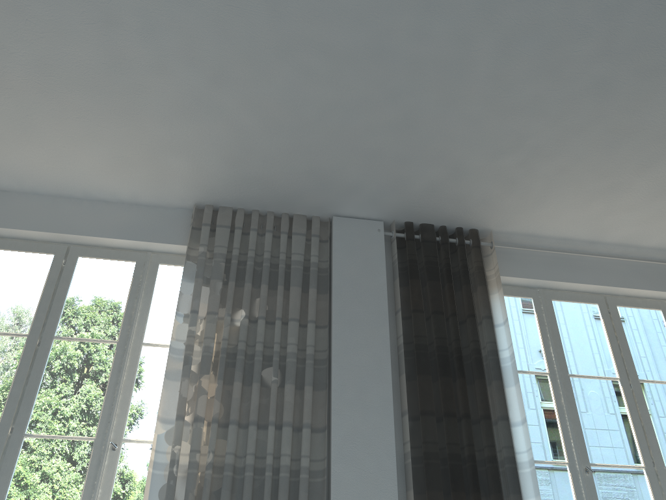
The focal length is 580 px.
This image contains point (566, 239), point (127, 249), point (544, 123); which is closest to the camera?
point (544, 123)

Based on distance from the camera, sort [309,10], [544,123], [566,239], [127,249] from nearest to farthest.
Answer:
1. [309,10]
2. [544,123]
3. [127,249]
4. [566,239]

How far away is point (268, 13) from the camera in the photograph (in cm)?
286

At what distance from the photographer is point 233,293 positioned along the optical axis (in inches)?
148

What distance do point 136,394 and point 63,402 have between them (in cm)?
41

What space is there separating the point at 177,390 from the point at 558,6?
2.89 metres

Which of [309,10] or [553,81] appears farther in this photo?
[553,81]

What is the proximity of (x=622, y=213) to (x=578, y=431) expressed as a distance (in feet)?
5.18

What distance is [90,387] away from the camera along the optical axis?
3455mm

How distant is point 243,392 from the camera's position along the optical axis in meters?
3.44

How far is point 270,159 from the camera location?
12.2ft

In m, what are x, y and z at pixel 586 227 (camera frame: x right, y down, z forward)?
(1.89, -0.22, 4.30)

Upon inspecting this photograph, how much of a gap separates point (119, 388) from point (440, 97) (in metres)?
2.55

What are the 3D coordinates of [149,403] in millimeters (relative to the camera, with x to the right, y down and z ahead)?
(-1098, 875, 3458)

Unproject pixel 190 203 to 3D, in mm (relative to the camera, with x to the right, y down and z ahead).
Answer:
(-1010, -382, 4098)

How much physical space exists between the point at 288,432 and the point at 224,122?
1.86 metres

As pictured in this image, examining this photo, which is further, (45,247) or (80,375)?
(45,247)

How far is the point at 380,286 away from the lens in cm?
392

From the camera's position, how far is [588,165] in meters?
3.75

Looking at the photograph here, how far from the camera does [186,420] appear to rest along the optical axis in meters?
3.30

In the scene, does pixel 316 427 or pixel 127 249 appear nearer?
pixel 316 427

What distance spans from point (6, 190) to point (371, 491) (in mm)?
3135

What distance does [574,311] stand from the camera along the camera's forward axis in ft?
14.3
